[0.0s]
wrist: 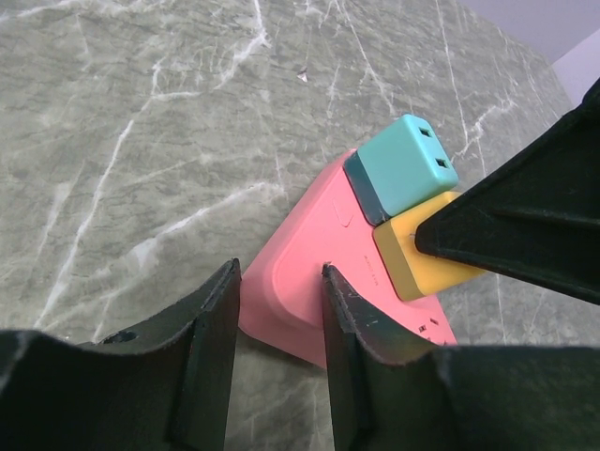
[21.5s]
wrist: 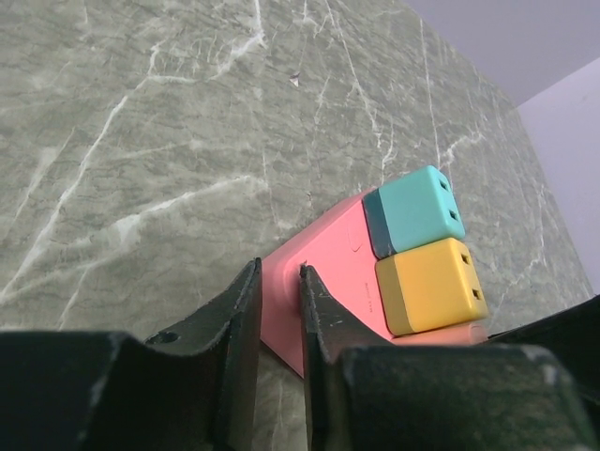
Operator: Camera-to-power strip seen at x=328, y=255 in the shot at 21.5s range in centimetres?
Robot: 17.5 cm.
